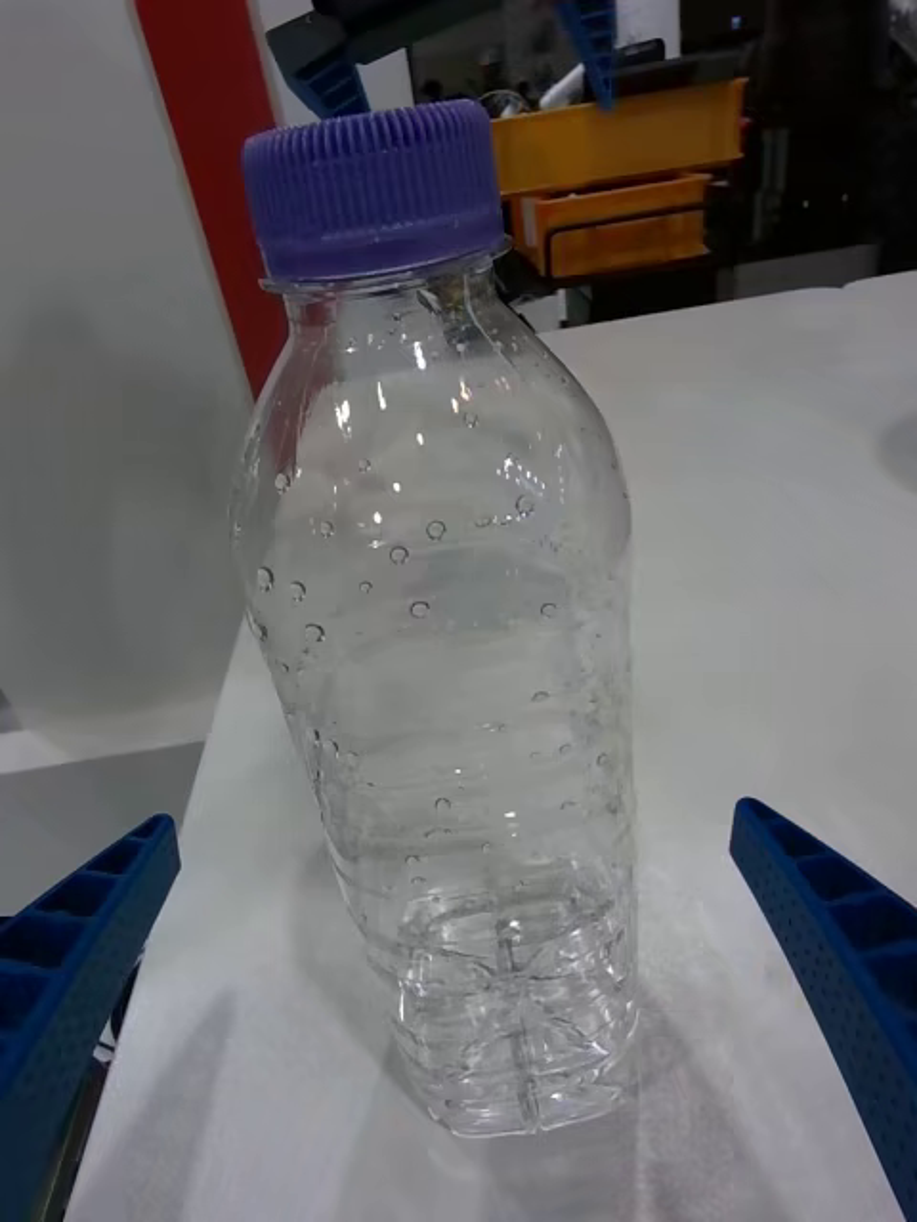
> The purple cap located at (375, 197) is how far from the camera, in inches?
3.2 inches
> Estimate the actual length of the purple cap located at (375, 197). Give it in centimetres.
2.9 centimetres
